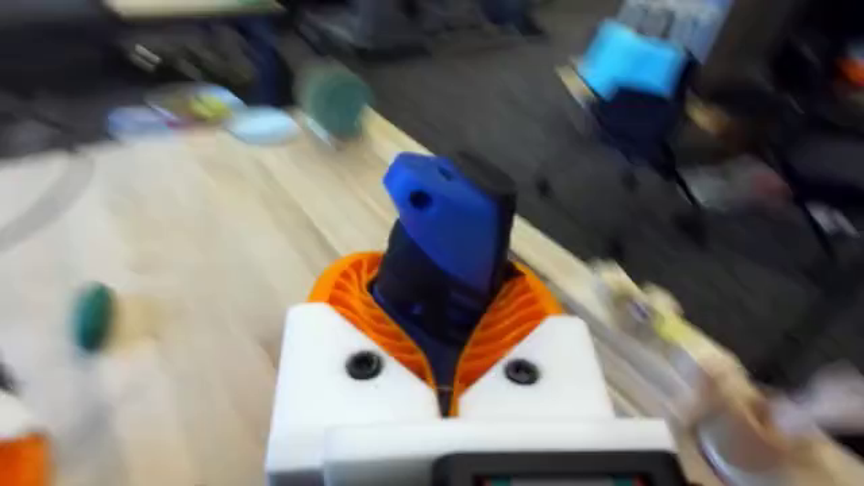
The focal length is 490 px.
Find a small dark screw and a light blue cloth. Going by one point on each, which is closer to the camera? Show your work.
Small dark screw: at (523, 373), depth ~ 12.3 cm
Light blue cloth: at (635, 61), depth ~ 173.1 cm
Depths: 12.3 < 173.1
Closer to the camera: small dark screw
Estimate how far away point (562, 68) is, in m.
4.22
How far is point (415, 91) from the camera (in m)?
3.51
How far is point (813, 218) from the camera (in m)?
2.20
